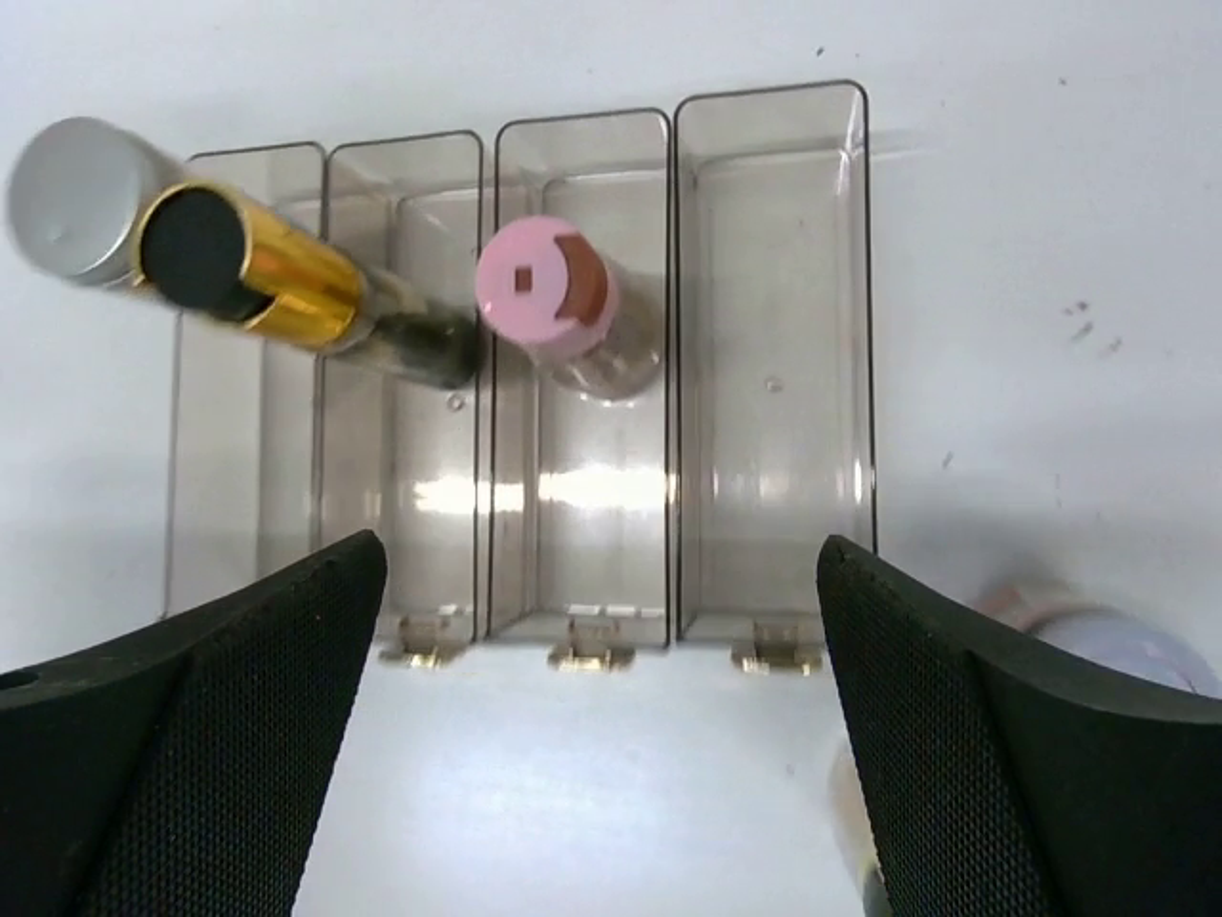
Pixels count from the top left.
Q: Before the grasp: does the pink-capped bottle at (554, 297) fit within a 0.9 in grip aperture? Yes or no?
A: No.
